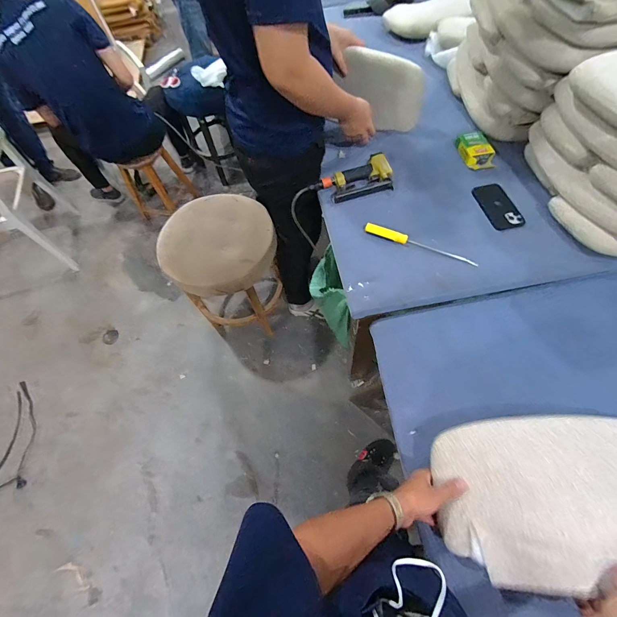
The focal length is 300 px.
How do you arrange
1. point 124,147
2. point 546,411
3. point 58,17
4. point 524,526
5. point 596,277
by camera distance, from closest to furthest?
point 524,526, point 546,411, point 596,277, point 58,17, point 124,147

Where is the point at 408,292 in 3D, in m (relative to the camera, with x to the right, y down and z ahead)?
(0.253, -0.041, 0.758)

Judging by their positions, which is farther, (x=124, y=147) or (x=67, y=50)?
(x=124, y=147)

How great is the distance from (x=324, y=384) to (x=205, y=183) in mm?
1744

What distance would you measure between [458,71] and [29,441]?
239.5 centimetres

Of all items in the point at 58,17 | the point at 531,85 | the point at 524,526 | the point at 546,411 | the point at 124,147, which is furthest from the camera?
the point at 124,147

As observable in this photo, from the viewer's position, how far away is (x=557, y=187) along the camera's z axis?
30.67 inches

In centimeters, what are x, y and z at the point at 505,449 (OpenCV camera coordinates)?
(34.2, 24.5, 51.9)

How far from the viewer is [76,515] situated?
4.151ft

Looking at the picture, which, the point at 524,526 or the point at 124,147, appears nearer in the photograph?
the point at 524,526

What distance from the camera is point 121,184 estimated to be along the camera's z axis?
2096 mm

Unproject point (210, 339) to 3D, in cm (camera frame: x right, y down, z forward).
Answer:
(-52.1, 16.3, 158.3)

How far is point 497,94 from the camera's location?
961 mm

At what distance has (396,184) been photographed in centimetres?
96.8

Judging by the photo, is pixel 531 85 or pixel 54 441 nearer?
pixel 531 85

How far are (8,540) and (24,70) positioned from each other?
6.632 feet

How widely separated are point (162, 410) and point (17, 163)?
1.60 metres

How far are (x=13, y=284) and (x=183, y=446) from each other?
1535 millimetres

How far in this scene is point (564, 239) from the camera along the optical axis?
0.77m

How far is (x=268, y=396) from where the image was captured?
1451mm

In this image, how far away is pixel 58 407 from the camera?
148.1 cm

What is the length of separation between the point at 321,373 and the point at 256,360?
335 mm

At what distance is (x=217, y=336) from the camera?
1.58 m
